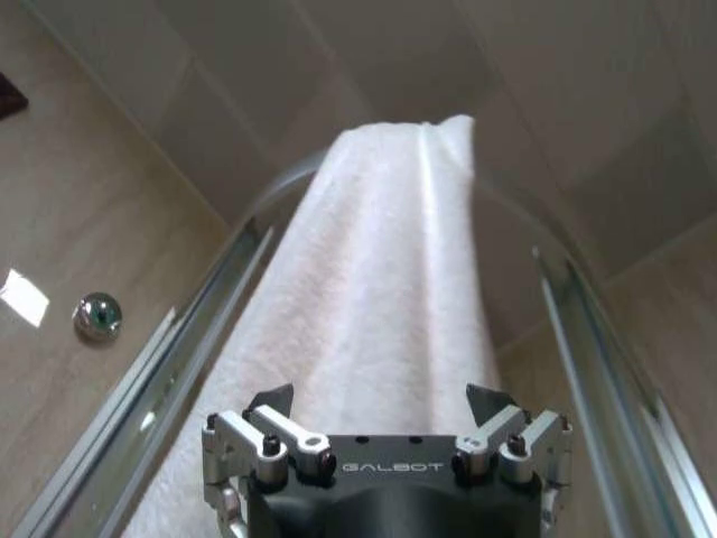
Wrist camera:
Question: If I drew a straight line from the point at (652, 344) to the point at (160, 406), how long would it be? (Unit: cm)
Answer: Around 108.3 centimetres.

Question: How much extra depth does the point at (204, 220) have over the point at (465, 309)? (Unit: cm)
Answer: Around 90.3 centimetres.

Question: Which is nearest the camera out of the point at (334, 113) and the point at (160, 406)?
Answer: The point at (160, 406).

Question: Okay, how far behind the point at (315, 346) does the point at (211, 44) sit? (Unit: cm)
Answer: Around 71.7 centimetres.

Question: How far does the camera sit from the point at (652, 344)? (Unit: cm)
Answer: Around 91.7 centimetres.

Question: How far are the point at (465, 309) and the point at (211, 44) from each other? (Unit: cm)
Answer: Around 98.9 centimetres.

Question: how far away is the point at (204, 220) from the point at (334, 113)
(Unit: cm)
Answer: Around 51.9 centimetres.

